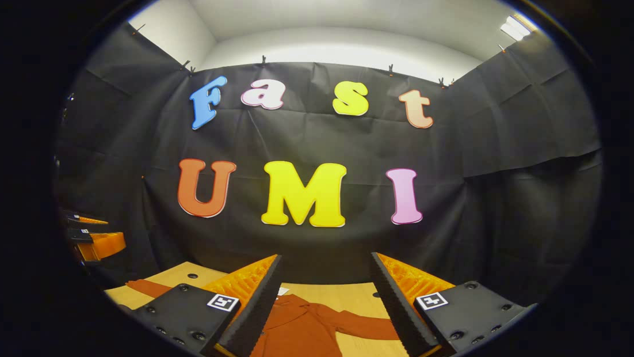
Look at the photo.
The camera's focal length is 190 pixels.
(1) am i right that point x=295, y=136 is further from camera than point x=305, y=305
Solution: yep
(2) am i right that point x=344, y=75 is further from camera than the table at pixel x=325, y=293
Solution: yep
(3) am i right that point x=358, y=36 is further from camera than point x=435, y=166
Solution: yep
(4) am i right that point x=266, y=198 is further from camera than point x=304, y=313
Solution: yep
